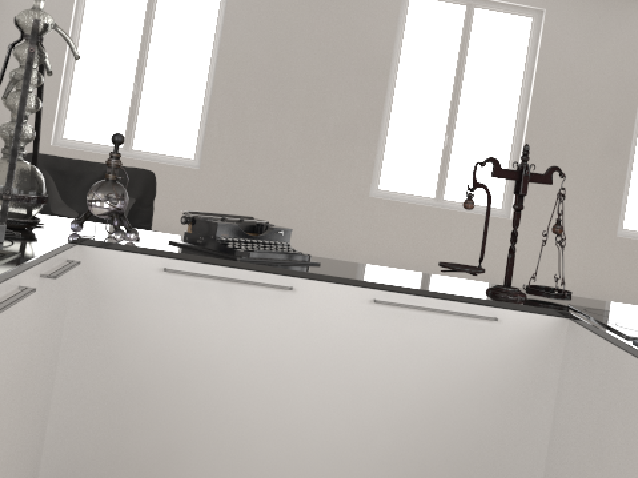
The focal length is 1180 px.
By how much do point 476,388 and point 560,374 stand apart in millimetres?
256

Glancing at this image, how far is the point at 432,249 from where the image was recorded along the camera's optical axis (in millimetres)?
14347

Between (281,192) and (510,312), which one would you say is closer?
(510,312)

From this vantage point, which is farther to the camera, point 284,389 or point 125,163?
point 125,163

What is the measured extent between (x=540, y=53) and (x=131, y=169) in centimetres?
805

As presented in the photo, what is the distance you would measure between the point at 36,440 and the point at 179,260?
62 cm

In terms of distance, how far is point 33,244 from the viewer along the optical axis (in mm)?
3090

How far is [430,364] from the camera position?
350 cm

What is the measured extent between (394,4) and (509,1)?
141cm

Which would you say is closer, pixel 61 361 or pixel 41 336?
pixel 41 336

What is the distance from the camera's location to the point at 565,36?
14.2m

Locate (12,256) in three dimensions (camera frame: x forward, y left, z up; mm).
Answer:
(2746, 691, -36)

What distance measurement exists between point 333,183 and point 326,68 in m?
1.38

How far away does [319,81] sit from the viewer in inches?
556

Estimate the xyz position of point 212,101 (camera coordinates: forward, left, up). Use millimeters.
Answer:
(14099, 1263, 1639)

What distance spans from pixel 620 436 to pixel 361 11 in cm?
1165

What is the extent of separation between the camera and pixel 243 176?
46.5 feet

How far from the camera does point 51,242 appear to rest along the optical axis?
125 inches

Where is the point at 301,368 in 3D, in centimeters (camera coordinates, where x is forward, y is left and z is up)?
(349, 5, -37)

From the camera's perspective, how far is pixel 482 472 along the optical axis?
3535mm

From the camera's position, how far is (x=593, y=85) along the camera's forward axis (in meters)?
14.3

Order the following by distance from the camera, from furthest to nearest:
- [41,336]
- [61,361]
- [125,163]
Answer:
[125,163]
[61,361]
[41,336]

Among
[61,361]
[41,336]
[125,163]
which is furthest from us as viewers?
[125,163]
